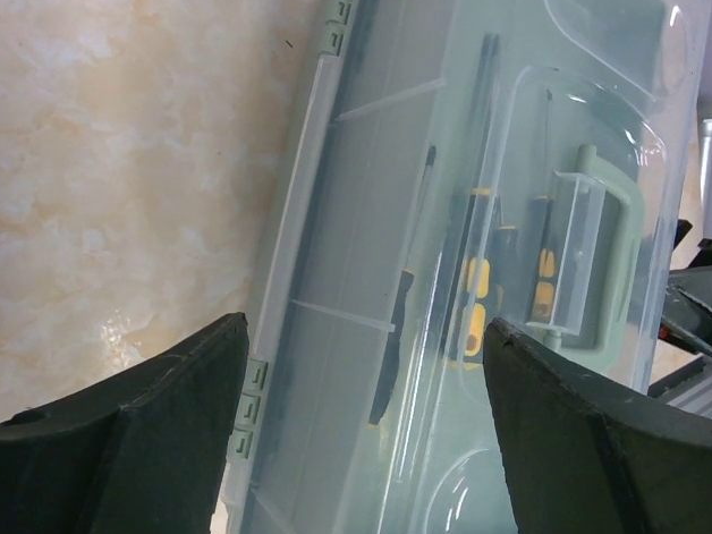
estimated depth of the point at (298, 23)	15.4 inches
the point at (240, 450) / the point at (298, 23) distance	12.7 inches
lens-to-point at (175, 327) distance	14.2 inches
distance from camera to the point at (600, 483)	3.0 inches
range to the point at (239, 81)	14.7 inches
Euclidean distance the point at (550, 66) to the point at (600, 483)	9.6 inches
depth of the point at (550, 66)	10.3 inches
